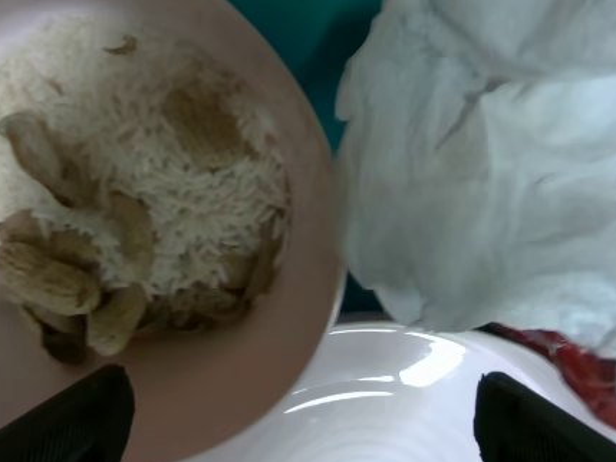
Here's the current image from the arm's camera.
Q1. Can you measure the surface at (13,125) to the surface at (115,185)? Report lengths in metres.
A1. 0.029m.

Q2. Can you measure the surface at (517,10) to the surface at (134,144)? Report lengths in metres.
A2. 0.095m.

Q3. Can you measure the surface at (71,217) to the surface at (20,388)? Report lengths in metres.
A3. 0.048m.

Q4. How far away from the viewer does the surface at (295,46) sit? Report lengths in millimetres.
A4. 121mm.

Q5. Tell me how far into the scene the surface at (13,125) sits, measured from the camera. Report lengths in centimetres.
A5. 11.9cm.

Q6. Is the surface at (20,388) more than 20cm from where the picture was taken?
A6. Nope.

